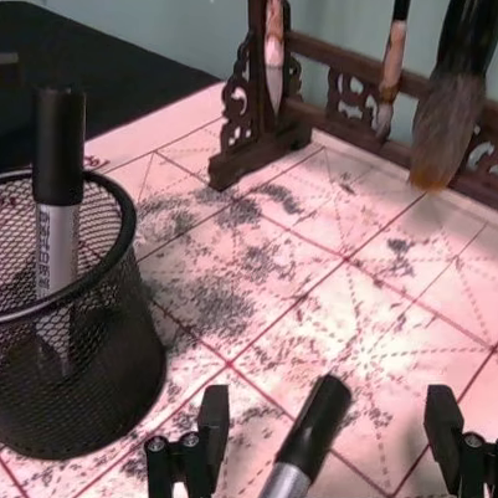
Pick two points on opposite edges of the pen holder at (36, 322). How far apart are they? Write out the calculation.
Actual size ≈ 12.5 cm
Edges: (2, 174), (62, 457)
Size in the image = √((62 - 2)² + (457 - 174)²) = 289 px
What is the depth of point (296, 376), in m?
0.249
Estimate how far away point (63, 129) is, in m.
0.189
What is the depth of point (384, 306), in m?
0.284
